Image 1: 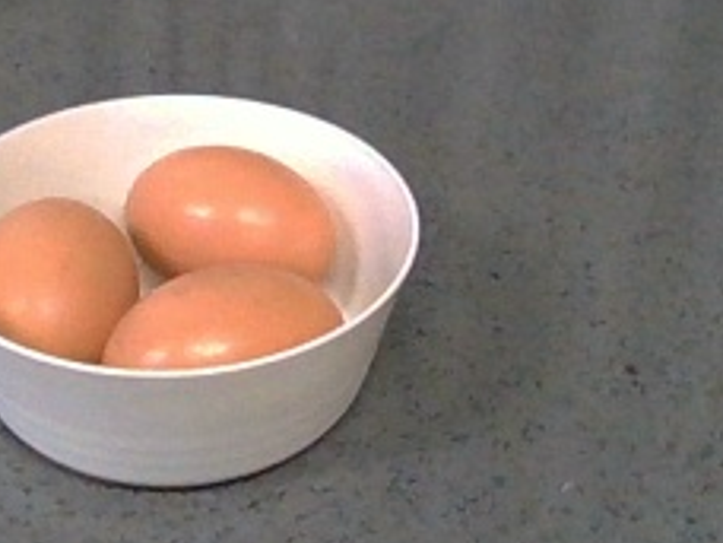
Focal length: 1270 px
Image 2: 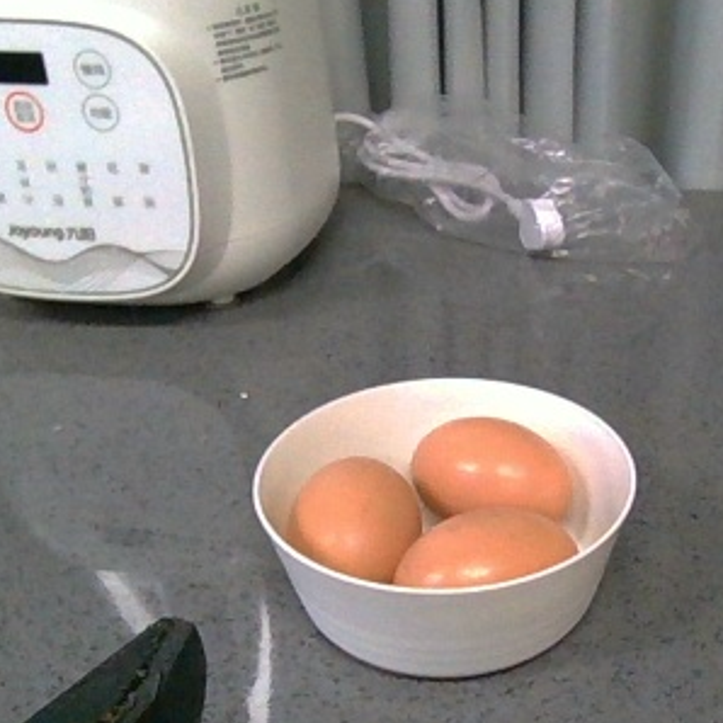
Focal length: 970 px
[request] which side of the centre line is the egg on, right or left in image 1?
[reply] left
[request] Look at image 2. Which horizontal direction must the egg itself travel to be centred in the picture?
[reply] left
